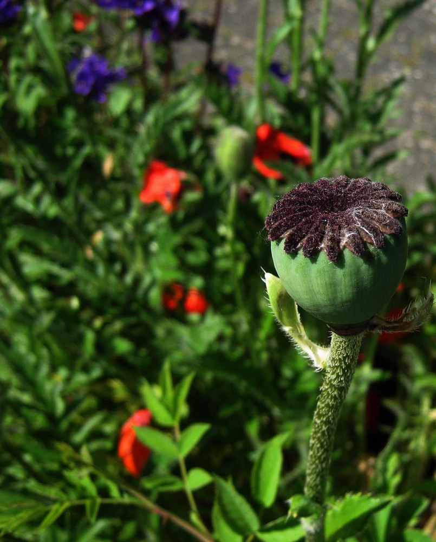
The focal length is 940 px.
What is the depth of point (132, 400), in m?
0.452
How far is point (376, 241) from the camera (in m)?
0.201
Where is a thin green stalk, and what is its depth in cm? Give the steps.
Position in the image: (235, 265)
Opposite edges: (232, 182), (253, 361)
Size in the image = √((253 - 232)² + (361 - 182)²) = 180 px
True size ≈ 7.2 cm
Depth = focal length × true size / size in the image = 940 × 7.2 / 180 = 37.6 cm
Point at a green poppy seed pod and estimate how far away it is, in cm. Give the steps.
Position in the image: (340, 247)
Opposite edges: (328, 179), (353, 327)
Size in the image = √((353 - 328)² + (327 - 179)²) = 150 px
True size ≈ 3.3 cm
Depth = focal length × true size / size in the image = 940 × 3.3 / 150 = 20.7 cm
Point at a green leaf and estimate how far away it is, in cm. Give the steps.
Position in the image: (267, 473)
Opposite edges: (261, 504), (273, 438)
Size in the image = √((273 - 261)² + (504 - 438)²) = 67 px
True size ≈ 2.0 cm
Depth = focal length × true size / size in the image = 940 × 2.0 / 67 = 28.1 cm
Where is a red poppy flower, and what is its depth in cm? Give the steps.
Position in the image: (132, 444)
Opposite edges: (131, 475), (137, 410)
Size in the image = √((137 - 131)² + (475 - 410)²) = 65 px
True size ≈ 2.5 cm
Depth = focal length × true size / size in the image = 940 × 2.5 / 65 = 36.2 cm
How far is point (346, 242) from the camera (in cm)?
20.2
